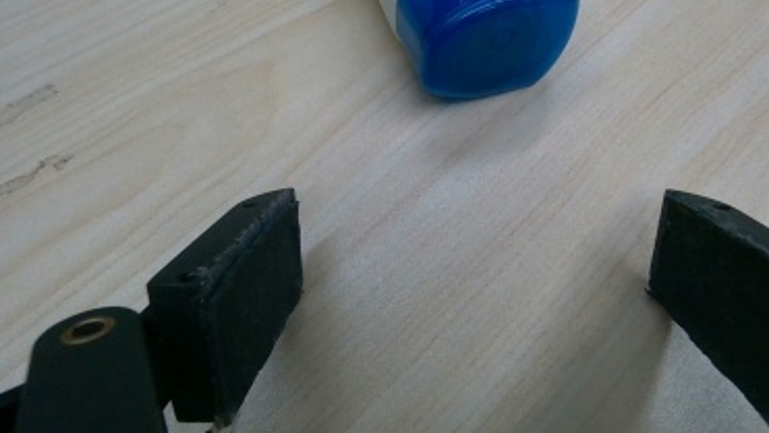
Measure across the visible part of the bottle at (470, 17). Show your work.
Physical size ≈ 4.7 cm
Opposite edges: (388, 17), (575, 17)
Size in the image = 575 - 388 = 187 px
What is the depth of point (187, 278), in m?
0.061
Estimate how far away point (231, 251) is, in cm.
6.6
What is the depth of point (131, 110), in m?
0.128
